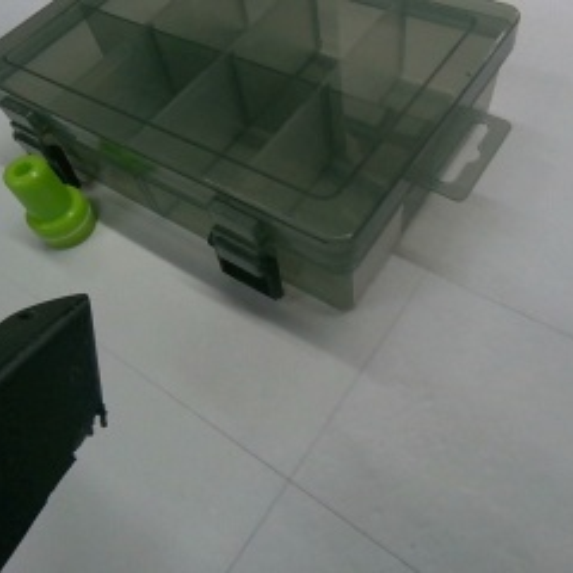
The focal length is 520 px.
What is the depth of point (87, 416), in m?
0.084
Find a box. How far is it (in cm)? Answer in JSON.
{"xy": [313, 125], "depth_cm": 20.4}
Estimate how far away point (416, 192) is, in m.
0.199
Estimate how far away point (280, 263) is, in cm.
18.4
